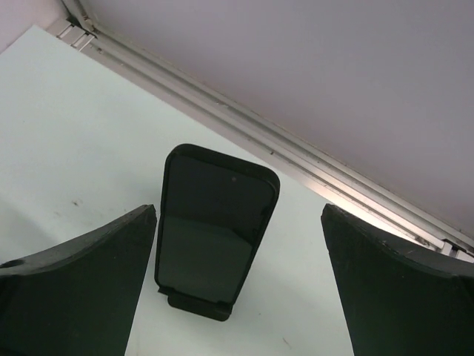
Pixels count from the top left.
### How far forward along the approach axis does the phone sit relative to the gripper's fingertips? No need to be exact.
0.03m

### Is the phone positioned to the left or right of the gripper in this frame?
left

